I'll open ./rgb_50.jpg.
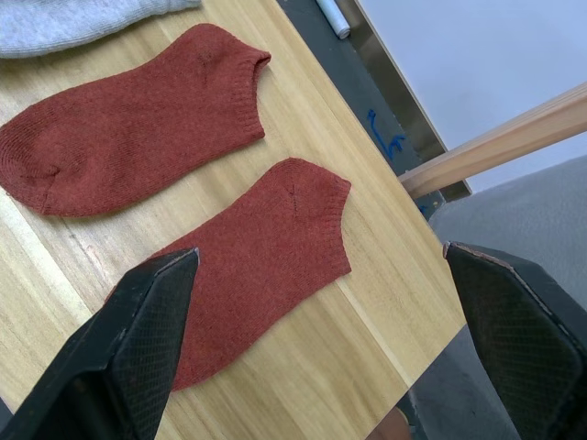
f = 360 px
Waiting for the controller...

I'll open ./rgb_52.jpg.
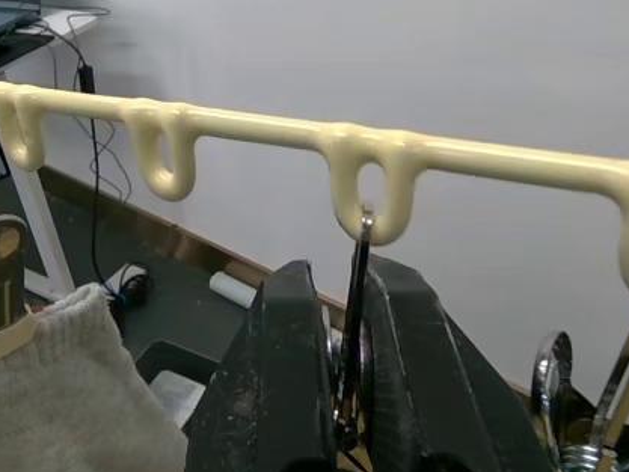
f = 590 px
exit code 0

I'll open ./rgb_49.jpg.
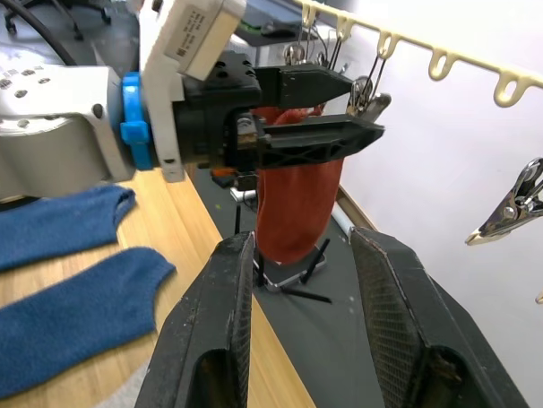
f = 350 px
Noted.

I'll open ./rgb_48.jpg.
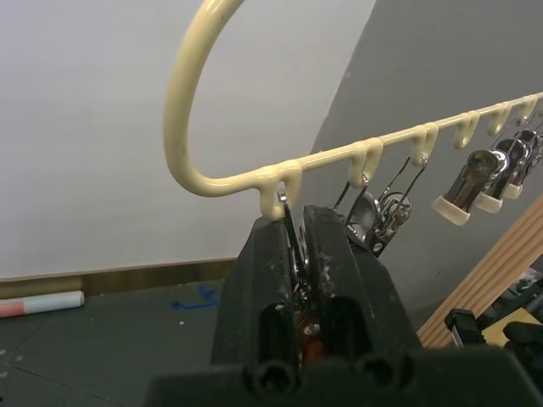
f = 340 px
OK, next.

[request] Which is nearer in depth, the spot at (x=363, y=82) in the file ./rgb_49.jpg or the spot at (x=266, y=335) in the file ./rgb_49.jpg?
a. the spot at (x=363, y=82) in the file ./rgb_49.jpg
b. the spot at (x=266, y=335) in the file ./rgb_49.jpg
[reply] a
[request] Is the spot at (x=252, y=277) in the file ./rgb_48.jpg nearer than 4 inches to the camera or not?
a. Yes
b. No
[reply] a
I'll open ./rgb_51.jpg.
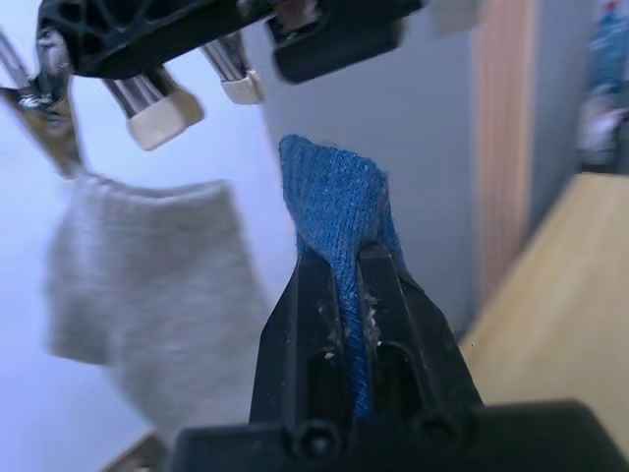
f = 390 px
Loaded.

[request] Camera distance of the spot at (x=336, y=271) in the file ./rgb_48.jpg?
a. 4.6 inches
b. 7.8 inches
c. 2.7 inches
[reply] c
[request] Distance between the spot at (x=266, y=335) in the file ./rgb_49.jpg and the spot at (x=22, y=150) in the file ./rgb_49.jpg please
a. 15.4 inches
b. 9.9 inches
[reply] b
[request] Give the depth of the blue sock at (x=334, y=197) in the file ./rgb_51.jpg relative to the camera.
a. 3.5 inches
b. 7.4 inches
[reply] a
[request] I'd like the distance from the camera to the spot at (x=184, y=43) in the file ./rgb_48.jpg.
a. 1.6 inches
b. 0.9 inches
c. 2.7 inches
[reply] c
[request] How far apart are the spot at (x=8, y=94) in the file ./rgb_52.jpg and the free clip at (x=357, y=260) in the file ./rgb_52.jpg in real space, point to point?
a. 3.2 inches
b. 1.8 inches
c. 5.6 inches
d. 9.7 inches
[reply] a
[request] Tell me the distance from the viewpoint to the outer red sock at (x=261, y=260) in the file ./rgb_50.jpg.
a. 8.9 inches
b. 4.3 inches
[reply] a
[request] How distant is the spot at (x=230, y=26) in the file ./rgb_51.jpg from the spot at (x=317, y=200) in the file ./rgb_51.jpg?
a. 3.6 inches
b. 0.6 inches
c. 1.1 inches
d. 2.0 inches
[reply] d
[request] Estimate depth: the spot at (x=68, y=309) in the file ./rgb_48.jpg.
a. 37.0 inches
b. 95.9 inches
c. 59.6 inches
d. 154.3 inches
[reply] a
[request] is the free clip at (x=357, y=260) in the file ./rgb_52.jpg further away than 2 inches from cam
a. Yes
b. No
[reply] a
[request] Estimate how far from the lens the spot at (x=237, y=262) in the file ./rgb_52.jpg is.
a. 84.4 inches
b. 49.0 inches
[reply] b
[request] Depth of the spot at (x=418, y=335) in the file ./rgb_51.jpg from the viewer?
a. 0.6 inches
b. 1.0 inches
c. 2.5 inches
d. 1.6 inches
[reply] c
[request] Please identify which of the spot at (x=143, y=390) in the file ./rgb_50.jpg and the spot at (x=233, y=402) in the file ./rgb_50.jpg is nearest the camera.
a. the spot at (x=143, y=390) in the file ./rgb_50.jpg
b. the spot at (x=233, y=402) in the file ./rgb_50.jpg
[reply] a
